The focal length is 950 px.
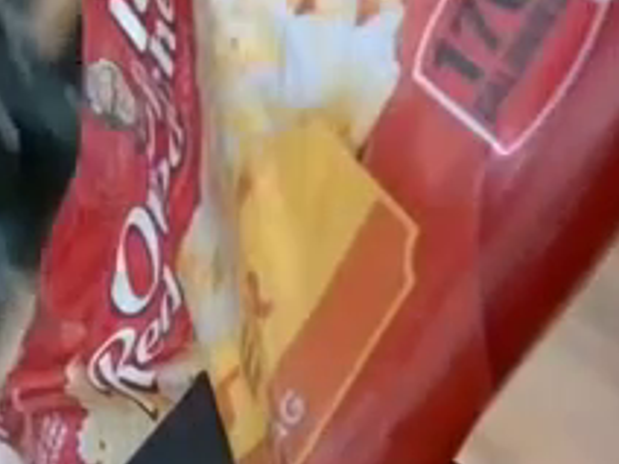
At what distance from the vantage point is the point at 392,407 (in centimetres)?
6.9

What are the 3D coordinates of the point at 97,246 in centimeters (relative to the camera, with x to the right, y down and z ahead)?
(-3.5, 0.2, 15.2)

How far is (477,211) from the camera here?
67 millimetres

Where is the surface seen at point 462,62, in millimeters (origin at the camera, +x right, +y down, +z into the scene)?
(11, -12, 71)

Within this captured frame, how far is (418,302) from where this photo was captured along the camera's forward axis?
69 mm

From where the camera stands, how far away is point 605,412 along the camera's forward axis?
0.898 feet

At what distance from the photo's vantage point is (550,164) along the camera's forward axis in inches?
2.55

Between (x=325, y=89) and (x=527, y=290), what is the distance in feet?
0.084

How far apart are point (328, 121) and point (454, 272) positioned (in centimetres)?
1.9

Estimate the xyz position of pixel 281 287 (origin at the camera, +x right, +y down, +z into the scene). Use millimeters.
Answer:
(-3, 5, 79)

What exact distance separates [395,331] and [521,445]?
232 millimetres

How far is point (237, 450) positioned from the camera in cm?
8.1

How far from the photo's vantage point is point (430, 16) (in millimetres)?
74

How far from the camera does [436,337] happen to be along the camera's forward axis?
2.66 inches

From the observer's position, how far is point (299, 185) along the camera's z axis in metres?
0.080
